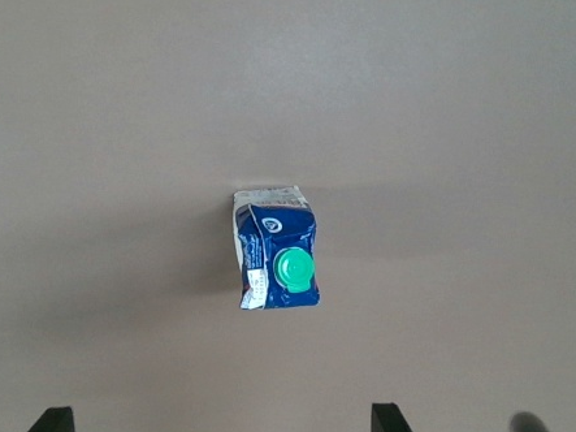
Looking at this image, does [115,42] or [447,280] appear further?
[447,280]

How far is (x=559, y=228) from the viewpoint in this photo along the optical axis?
2.070ft

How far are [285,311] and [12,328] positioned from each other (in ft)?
1.102

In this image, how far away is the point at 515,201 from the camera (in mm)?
620

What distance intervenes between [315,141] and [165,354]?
1.043ft

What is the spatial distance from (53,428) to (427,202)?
1.751ft

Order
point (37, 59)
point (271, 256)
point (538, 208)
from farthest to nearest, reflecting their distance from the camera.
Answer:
point (538, 208)
point (37, 59)
point (271, 256)

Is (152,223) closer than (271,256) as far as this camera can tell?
No

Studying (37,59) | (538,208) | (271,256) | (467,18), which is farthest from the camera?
(538,208)

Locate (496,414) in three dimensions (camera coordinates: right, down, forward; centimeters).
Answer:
(27.4, 26.2, 67.0)

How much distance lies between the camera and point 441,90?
23.17 inches

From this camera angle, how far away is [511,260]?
0.633 metres

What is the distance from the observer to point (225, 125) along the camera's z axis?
0.573 metres

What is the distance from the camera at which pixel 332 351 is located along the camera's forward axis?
63.3 cm

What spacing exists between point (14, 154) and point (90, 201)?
99mm

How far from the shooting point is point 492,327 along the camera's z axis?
0.646 metres

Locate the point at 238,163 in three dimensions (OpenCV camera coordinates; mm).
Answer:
(-58, -61, 582)

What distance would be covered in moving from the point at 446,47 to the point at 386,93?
83 millimetres

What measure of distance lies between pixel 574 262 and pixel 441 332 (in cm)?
18.4

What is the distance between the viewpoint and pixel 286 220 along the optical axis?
16.72 inches

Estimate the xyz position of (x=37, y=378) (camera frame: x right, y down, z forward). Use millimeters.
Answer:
(-315, 203, 604)

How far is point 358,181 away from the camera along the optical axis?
23.56 inches
